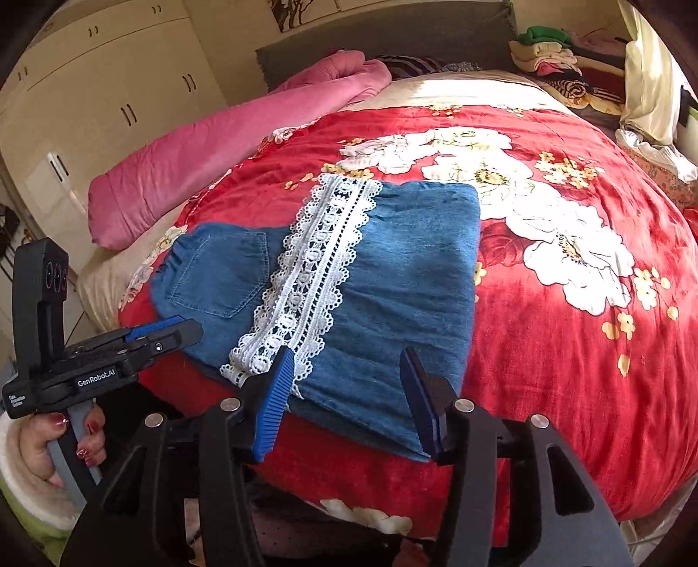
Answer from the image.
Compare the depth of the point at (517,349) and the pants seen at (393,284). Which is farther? pants seen at (393,284)
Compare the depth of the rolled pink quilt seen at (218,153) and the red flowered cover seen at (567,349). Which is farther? rolled pink quilt
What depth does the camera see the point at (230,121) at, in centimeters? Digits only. 63.1
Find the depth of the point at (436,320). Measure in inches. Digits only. 6.4
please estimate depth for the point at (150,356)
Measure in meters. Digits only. 0.138
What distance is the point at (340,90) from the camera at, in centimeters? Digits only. 79.9
